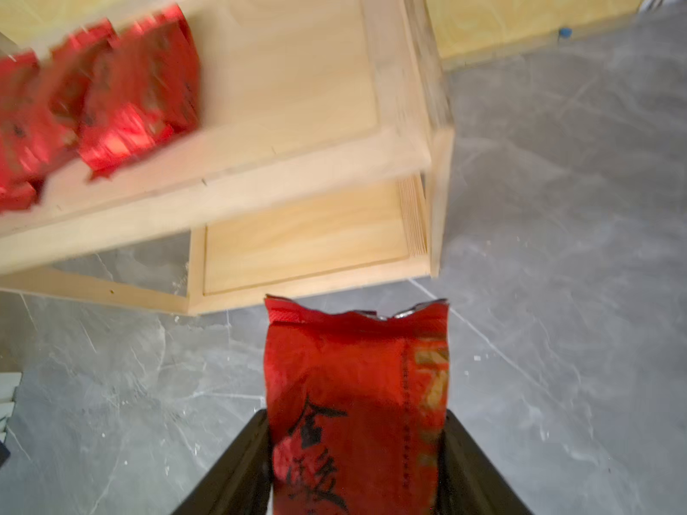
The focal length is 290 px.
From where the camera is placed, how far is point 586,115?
0.326m

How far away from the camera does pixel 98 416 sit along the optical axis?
0.385 m

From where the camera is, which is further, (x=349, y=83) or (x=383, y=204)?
(x=383, y=204)

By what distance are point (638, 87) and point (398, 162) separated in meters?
0.389

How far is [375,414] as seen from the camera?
0.253 feet

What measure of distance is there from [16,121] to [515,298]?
1.335 ft

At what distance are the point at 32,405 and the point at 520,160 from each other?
71.7 cm

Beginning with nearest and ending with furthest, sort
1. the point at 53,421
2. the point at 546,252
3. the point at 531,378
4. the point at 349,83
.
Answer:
the point at 349,83
the point at 531,378
the point at 546,252
the point at 53,421

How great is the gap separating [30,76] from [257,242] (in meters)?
0.220

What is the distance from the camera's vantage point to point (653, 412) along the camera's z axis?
24.4 cm

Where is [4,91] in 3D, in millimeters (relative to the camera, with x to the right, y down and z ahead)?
(-218, -99, 191)

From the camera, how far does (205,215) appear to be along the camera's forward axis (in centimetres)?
14.8

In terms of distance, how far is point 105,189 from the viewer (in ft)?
0.576

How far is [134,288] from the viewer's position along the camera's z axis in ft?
0.984

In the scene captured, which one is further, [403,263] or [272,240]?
[272,240]

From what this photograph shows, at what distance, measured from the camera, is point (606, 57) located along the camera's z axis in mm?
339

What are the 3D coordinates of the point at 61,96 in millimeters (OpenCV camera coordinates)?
(-161, -85, 168)
